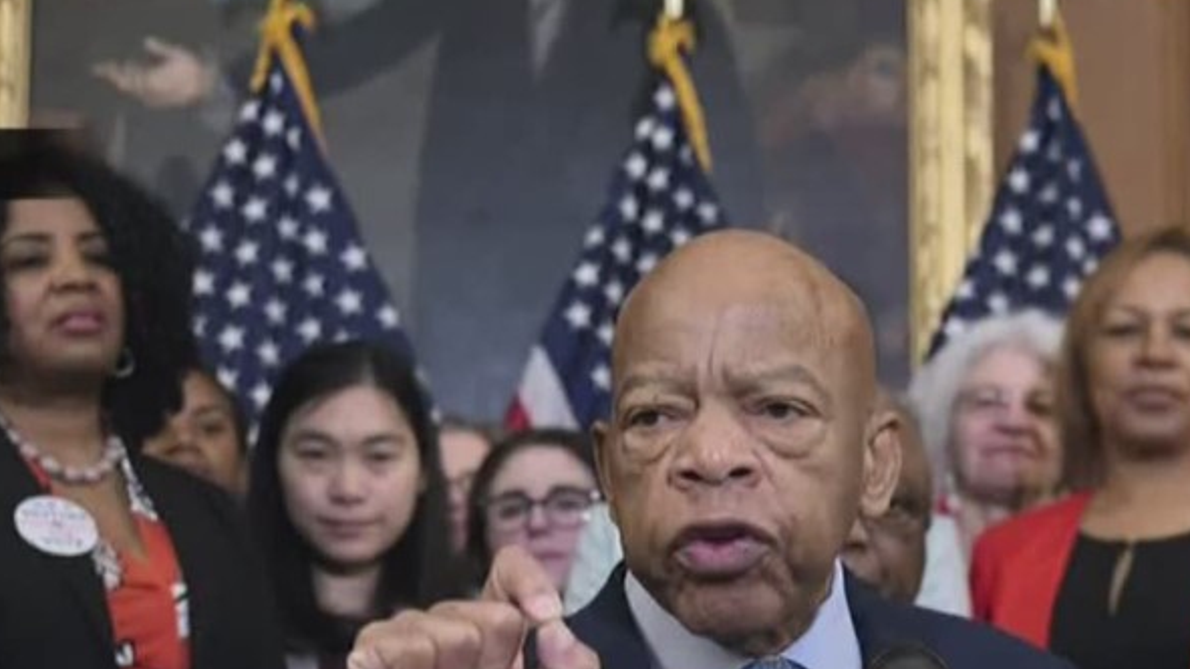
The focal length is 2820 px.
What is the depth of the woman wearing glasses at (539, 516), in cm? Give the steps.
Edges: (556, 429), (556, 585)
Actual size ≈ 29.1 cm
Size in the image = 585 - 429 = 156 px
Distance from the camera = focal length * actual size / size in the image = 2820 * 29.1 / 156 = 526.0 cm
